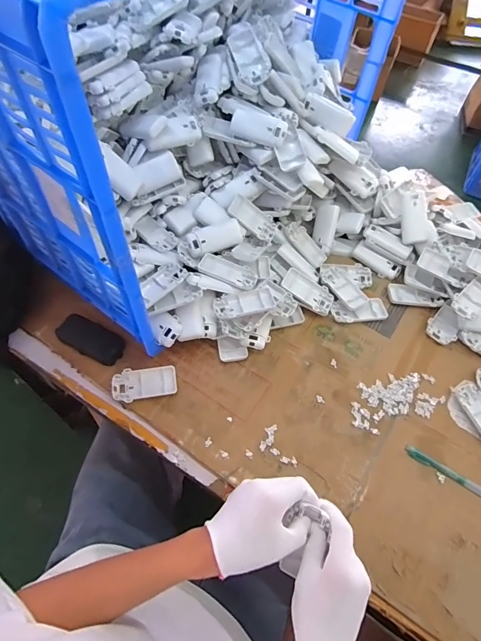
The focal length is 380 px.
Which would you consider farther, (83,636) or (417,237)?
(417,237)

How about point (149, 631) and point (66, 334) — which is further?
point (66, 334)

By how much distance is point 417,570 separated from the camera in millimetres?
476

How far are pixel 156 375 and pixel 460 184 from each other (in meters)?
1.92

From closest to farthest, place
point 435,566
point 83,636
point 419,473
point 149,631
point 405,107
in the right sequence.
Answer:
1. point 83,636
2. point 149,631
3. point 435,566
4. point 419,473
5. point 405,107

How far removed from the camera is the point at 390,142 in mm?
2043

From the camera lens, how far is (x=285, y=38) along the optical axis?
2.254 feet

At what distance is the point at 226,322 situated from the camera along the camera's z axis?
0.60 metres

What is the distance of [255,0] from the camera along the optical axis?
68.5 cm

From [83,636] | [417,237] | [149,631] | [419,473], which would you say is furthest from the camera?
[417,237]

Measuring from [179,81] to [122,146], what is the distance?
148 millimetres

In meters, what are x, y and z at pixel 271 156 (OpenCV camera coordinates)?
(0.052, -0.274, 0.637)

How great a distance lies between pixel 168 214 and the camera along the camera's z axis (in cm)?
63.4

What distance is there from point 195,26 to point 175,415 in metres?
0.62

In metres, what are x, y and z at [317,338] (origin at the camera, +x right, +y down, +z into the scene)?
(0.129, 0.030, 0.638)

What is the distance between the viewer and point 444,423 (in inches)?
22.51

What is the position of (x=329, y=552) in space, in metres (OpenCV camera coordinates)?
(0.090, 0.235, 0.386)

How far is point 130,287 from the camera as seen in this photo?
17.45 inches

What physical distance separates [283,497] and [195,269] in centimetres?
36.2

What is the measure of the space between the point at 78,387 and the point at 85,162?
38.2 cm

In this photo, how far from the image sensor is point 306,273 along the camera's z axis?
2.175ft

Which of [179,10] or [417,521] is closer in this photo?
[417,521]

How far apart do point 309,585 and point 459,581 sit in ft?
0.77
